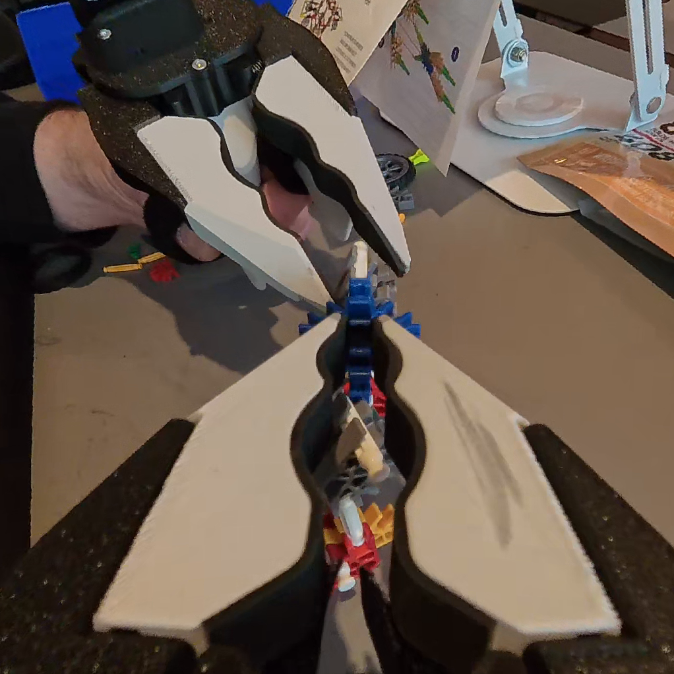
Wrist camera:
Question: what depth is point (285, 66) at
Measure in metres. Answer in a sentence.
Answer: In camera coordinates, point (285, 66) has a depth of 0.220 m.

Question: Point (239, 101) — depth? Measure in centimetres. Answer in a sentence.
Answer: In this image, the depth of point (239, 101) is roughly 23.6 cm.

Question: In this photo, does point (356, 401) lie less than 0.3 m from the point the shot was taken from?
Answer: yes

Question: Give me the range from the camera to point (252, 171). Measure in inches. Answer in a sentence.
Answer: Point (252, 171) has a depth from the camera of 9.7 in.

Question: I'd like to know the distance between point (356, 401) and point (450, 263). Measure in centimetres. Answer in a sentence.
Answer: From point (356, 401) to point (450, 263) it is 17.5 cm.

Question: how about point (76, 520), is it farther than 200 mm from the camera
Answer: no

